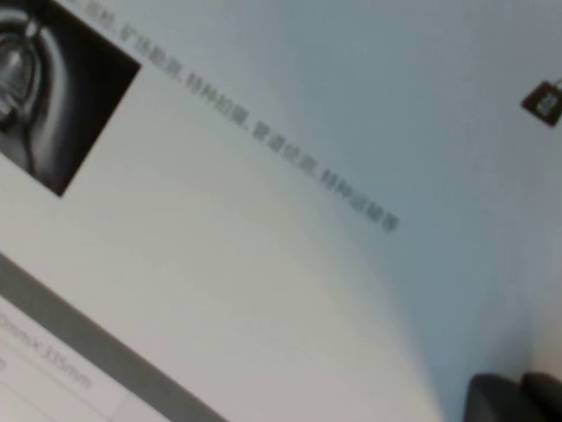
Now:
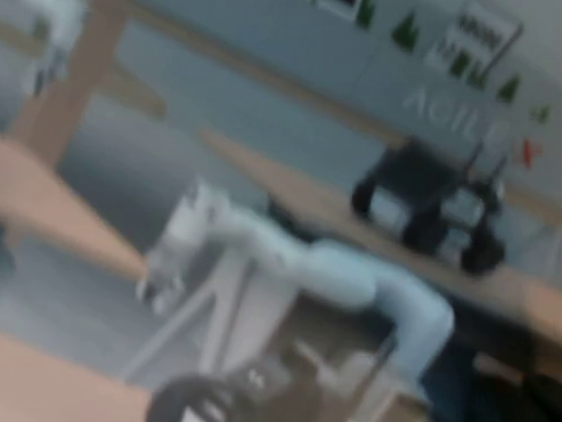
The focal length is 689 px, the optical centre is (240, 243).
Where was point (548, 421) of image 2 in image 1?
on the gripper
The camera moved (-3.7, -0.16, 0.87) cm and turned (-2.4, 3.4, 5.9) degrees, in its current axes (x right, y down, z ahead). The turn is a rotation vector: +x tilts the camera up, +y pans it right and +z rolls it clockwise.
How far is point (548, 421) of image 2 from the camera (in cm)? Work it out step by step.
Same point in image 1: it moves with the camera, so can't triangulate
Depth ≈ 9.7 cm
